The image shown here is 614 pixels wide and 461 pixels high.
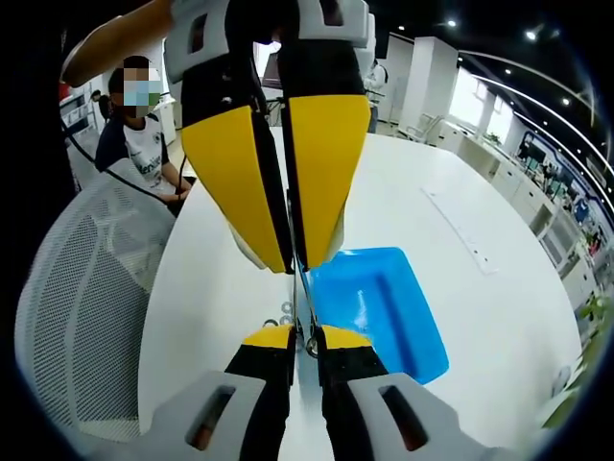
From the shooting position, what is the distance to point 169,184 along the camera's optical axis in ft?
2.498

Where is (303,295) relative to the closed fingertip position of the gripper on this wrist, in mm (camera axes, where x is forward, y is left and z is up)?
(118, 10, -13)

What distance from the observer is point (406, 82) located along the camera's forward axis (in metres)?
3.075

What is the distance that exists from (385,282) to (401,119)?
4.325 meters

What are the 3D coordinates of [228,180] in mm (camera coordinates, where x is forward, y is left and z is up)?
(48, 20, 14)

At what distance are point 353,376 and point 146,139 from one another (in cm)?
92.8

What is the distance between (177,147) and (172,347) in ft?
10.906

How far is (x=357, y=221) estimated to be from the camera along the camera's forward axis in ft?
1.161

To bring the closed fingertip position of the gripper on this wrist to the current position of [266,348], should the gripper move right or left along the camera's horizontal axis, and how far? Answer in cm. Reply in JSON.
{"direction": "left", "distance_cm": 2.3}

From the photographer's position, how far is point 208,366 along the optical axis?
0.166 metres

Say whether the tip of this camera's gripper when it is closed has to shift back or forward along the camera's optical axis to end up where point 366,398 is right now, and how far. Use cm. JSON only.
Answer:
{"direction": "back", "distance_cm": 7.9}

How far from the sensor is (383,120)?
3.726 meters

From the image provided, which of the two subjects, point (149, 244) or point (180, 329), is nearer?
point (180, 329)

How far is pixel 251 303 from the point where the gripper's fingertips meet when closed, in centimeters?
12.8

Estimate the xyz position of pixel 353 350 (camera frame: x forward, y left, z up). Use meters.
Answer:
(0.077, -0.020, -0.050)

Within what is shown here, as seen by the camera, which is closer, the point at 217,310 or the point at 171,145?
the point at 217,310

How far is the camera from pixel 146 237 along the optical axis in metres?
0.248

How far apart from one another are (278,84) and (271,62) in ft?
0.697

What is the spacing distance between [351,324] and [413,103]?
4258mm

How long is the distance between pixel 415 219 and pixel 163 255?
46.8 cm

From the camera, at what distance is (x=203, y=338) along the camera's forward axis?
18.8cm

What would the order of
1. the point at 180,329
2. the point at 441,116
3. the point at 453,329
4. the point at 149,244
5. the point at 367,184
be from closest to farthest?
1. the point at 180,329
2. the point at 453,329
3. the point at 149,244
4. the point at 367,184
5. the point at 441,116

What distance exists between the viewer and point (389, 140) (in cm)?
76.9

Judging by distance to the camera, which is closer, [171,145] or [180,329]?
[180,329]

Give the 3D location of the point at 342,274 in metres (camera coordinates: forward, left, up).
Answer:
(0.254, -0.043, -0.050)

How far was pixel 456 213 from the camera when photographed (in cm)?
41.8

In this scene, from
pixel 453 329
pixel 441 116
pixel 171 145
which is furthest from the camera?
pixel 171 145
